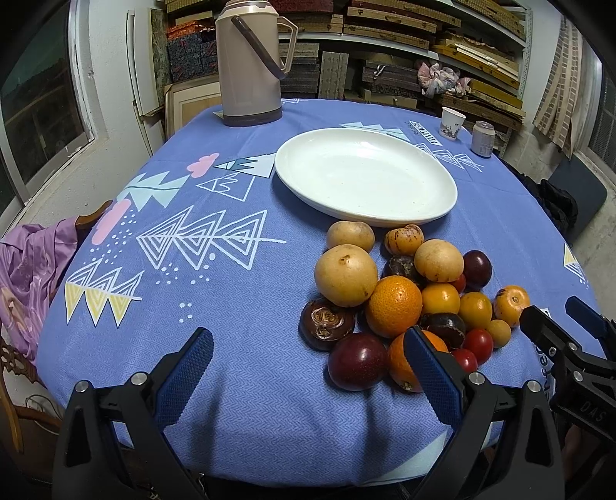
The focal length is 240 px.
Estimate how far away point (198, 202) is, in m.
0.290
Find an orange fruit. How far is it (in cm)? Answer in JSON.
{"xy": [394, 304], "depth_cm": 15.6}
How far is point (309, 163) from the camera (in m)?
0.337
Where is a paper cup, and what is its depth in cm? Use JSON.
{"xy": [452, 120], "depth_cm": 46.6}
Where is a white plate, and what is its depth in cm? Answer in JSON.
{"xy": [351, 174], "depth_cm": 32.7}
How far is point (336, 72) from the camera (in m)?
1.112
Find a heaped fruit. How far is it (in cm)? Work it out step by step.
Pixel: (345, 271)
Edge pixels: (324, 253), (368, 297)
Size in pixels = sqrt((368 - 324)^2 + (297 - 253)^2) = 62 px
Actual size ≈ 4.4 cm
Distance from the camera = focal length * actual size / size in pixels = 240 * 4.4 / 62 = 17.0 cm
